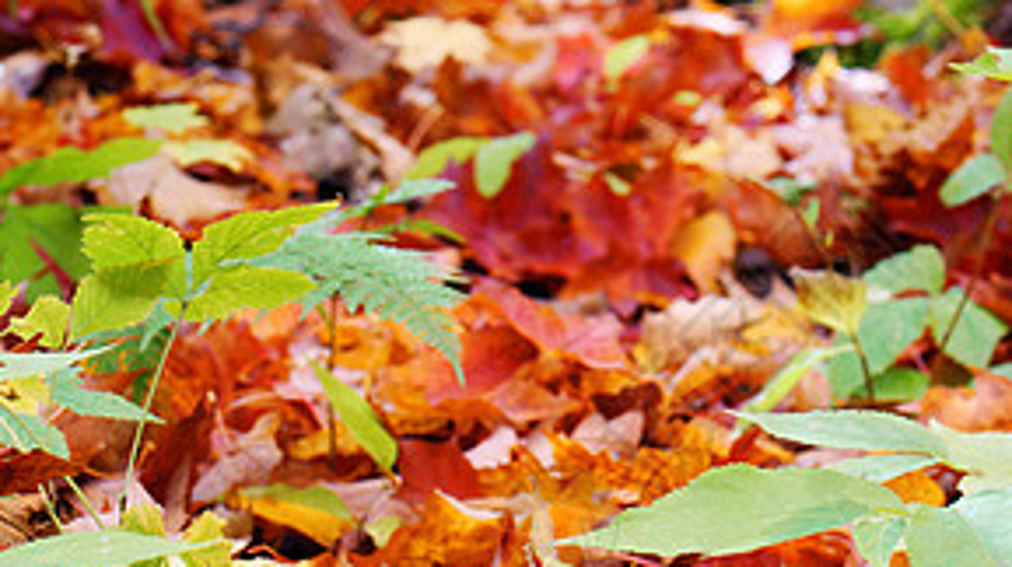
how long the green leaf at x=740, y=512 is? Use a full sentence.
At its longest, the green leaf at x=740, y=512 measures roughly 8.8 centimetres.

Need depth of the green leaf at x=740, y=512 from the camera. Use a full sentence.
The range from the camera to the green leaf at x=740, y=512 is 56.2 centimetres.

